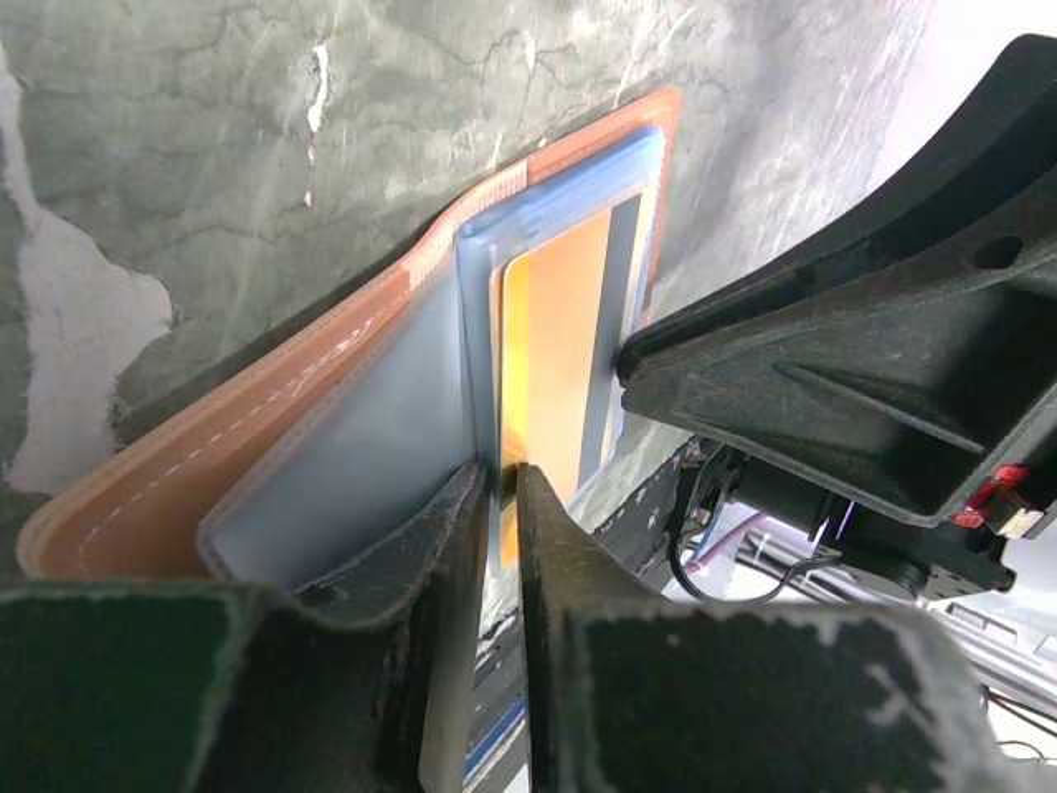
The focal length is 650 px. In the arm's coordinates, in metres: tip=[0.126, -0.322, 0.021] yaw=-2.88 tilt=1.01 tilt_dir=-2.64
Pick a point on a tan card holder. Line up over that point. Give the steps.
Tan card holder: at (248, 446)
Spot straight below the gripper: (492, 464)
Error right in the picture ≈ -0.054 m
Error up in the picture ≈ 0.043 m
Picture right, in the arm's axes = (cos(yaw), sin(yaw)) = (cos(-2.88), sin(-2.88)) = (-0.966, -0.259)
Picture up, in the arm's axes = (-sin(yaw), cos(yaw)) = (0.259, -0.966)
Move = error right × picture right + error up × picture up = -0.054 × (-0.966, -0.259) + 0.043 × (0.259, -0.966) = (0.063, -0.028) m
Target = tip + move = (0.126, -0.322) + (0.063, -0.028) = (0.189, -0.350) m
Length of the move = √(0.063² + (-0.028)²) = 0.069 m
Already lined up (within 0.02 m)? 0.069 ≥ 0.02, so no
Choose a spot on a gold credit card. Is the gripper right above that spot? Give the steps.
Gold credit card: at (552, 347)
Spot straight below the gripper: (492, 464)
Error right in the picture ≈ 0.015 m
Error up in the picture ≈ 0.027 m
Picture right, in the arm's axes = (cos(yaw), sin(yaw)) = (cos(-2.88), sin(-2.88)) = (-0.966, -0.259)
Picture up, in the arm's axes = (-sin(yaw), cos(yaw)) = (0.259, -0.966)
Move = error right × picture right + error up × picture up = 0.015 × (-0.966, -0.259) + 0.027 × (0.259, -0.966) = (-0.007, -0.030) m
Target = tip + move = (0.126, -0.322) + (-0.007, -0.030) = (0.119, -0.352) m
Length of the move = √((-0.007)² + (-0.030)²) = 0.031 m
Lined up (within 0.02 m)? 0.031 ≥ 0.02, so no
